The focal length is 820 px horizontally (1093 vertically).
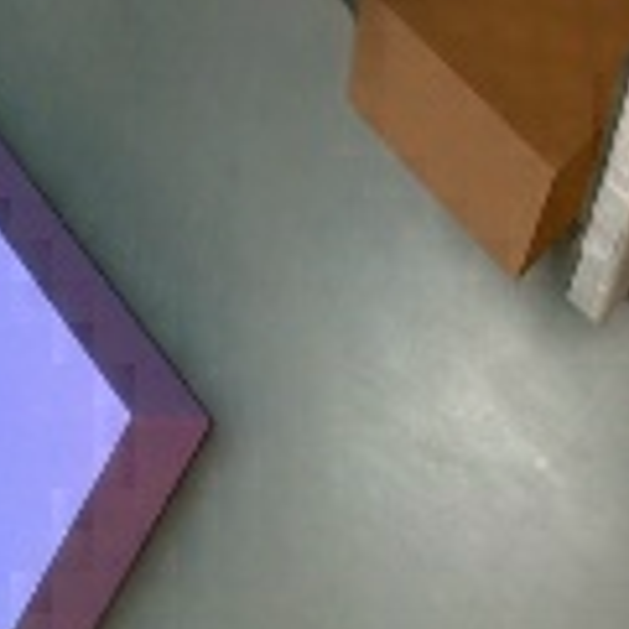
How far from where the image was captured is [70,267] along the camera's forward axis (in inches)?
12.08

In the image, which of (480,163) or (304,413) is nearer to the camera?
(480,163)

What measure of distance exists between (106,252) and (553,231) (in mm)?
194

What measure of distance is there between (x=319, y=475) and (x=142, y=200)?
0.361ft

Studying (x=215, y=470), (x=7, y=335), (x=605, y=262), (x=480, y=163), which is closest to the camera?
(x=605, y=262)

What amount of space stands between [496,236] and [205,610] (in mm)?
163

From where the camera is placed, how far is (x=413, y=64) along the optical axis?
0.191m

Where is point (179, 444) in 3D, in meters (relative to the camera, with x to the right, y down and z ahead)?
(-0.047, 0.034, 0.291)

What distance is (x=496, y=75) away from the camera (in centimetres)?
18.3

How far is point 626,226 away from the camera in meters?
0.119

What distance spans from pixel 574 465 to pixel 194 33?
19.0cm

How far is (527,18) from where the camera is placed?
19.5cm

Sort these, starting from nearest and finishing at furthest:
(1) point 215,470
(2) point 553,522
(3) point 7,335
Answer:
1. (2) point 553,522
2. (3) point 7,335
3. (1) point 215,470

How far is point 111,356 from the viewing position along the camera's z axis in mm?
276

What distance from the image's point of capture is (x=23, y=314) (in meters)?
0.275

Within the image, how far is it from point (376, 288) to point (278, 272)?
0.127ft

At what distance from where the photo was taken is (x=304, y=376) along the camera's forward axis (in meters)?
0.293

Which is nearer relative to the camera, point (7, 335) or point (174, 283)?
point (7, 335)

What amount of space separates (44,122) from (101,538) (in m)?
0.142

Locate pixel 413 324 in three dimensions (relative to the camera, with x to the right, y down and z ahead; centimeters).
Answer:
(3.4, 0.2, 27.9)

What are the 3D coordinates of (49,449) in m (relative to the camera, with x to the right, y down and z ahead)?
(-0.084, 0.032, 0.267)

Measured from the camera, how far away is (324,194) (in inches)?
11.65
